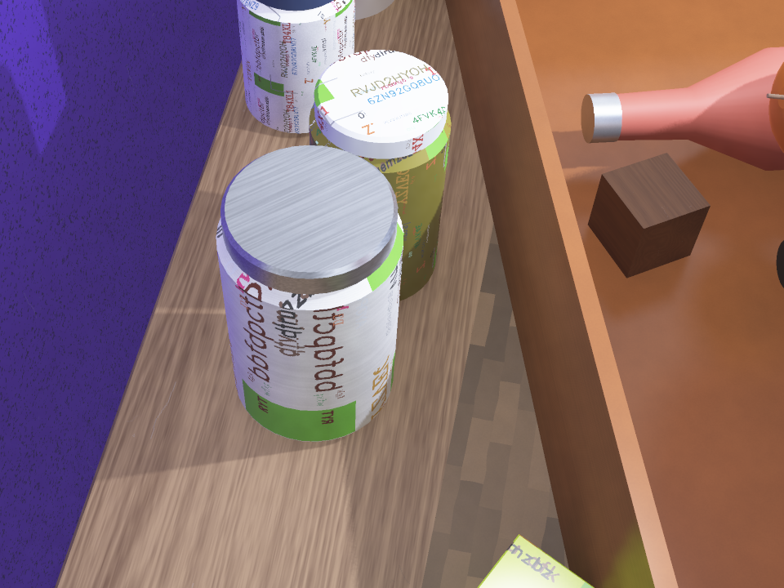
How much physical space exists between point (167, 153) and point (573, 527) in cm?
95.7

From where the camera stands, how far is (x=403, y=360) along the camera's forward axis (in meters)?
0.61

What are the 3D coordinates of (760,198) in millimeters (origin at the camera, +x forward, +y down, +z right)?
(693, -60, 233)

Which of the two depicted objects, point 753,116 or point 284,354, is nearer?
point 284,354

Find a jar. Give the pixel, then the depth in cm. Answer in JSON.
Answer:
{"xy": [311, 289], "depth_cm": 47.3}

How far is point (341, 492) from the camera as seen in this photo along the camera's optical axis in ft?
1.84

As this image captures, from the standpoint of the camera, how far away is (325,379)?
1.724 ft

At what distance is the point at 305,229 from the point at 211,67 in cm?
109.1

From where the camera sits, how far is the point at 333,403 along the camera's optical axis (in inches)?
21.46

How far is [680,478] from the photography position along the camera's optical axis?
57.1 cm

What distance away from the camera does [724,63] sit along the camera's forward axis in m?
0.77

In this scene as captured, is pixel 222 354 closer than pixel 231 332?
No

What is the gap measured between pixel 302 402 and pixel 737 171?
34.0 cm

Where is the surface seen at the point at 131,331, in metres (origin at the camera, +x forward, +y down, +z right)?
(1.318, 0.046, -0.313)

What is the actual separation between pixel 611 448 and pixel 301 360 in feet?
0.48

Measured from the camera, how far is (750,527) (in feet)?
1.82

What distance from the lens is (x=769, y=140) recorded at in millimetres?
661

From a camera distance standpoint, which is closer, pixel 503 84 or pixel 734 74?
pixel 503 84
